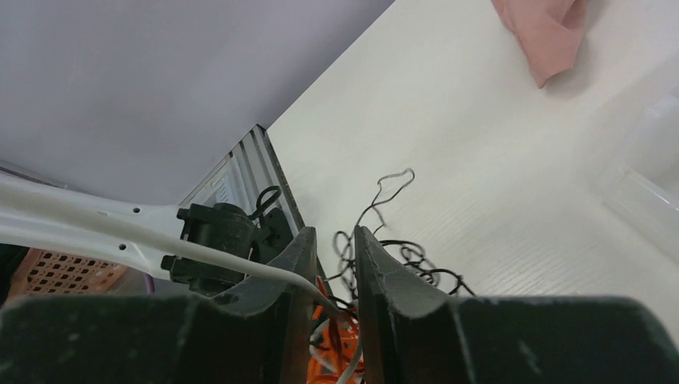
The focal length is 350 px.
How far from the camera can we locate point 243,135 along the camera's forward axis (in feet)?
2.118

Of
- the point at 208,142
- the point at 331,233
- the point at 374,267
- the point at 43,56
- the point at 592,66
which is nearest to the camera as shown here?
the point at 374,267

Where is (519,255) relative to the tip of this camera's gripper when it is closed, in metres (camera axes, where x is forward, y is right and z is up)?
(0.134, 0.151, -0.035)

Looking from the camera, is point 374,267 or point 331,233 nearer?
point 374,267

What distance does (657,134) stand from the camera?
208 mm

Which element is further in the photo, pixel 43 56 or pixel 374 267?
pixel 43 56

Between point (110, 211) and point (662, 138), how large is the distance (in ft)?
1.379

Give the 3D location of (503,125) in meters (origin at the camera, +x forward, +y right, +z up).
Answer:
(0.339, 0.163, 0.067)

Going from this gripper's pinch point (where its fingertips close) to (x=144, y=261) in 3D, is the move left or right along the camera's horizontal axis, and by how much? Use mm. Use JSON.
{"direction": "left", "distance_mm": 171}

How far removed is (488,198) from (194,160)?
526 mm

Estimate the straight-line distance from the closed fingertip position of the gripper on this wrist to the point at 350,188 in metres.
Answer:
0.280

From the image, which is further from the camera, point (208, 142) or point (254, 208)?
point (208, 142)

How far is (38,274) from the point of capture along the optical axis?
609 mm

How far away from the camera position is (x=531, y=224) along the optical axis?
288 mm

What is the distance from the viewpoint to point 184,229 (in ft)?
1.056

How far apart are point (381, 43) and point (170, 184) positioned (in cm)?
46.2

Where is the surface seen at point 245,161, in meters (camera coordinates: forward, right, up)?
(0.607, -0.162, 0.056)

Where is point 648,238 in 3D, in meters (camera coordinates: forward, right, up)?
(0.238, 0.216, -0.031)

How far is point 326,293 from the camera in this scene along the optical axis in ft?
1.263

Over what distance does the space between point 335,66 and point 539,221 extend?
392 mm

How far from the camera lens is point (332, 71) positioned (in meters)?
0.556

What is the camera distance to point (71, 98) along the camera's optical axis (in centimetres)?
50.5

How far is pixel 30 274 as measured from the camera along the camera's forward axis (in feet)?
1.974

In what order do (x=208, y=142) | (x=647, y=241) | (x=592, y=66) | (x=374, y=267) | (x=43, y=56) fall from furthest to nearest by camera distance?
1. (x=208, y=142)
2. (x=43, y=56)
3. (x=592, y=66)
4. (x=647, y=241)
5. (x=374, y=267)

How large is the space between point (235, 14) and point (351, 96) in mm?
210

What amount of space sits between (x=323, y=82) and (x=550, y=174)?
1.223ft

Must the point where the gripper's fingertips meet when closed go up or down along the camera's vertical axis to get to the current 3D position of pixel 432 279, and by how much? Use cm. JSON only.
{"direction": "down", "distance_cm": 6.3}
